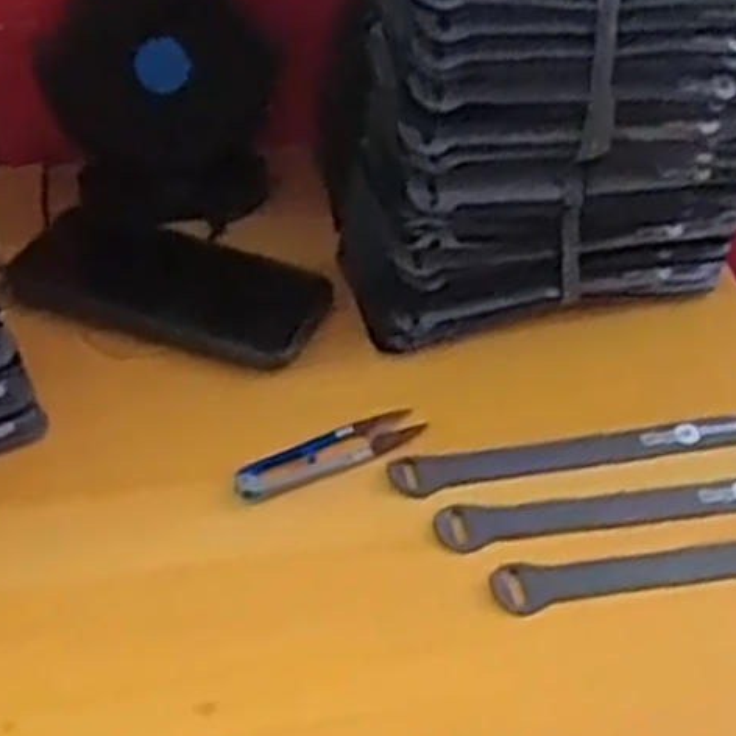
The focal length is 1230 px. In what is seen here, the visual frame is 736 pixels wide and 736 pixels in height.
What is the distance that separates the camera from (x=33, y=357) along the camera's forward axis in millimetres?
642

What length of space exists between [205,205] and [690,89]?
11.11 inches

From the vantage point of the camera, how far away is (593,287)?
0.670 metres

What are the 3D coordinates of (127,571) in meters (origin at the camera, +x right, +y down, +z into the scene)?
(-0.107, 0.091, 0.546)

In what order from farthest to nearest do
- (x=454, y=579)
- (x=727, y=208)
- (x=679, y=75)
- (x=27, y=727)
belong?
(x=727, y=208)
(x=679, y=75)
(x=454, y=579)
(x=27, y=727)

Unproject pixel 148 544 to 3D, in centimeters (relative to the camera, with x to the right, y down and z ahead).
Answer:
(-9.9, 8.1, 55.7)

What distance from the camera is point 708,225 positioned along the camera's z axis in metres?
0.675

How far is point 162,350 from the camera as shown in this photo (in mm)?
649

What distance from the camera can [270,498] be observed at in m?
0.581

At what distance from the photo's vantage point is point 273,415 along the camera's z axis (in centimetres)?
63.1

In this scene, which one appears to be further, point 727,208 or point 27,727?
point 727,208

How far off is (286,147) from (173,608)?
350 millimetres

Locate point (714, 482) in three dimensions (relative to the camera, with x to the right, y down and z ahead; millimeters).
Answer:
(173, 57, 603)

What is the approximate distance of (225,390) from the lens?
63.6 cm

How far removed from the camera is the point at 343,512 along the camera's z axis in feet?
1.880

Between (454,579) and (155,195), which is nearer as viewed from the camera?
(454,579)

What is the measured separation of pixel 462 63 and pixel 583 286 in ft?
0.495

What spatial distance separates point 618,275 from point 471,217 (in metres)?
0.099

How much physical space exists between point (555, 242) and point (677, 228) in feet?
0.244

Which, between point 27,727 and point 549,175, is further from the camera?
point 549,175

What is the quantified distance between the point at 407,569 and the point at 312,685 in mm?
72

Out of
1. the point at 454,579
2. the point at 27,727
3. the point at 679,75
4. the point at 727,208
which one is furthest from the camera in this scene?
the point at 727,208

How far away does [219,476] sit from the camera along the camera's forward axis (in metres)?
0.594
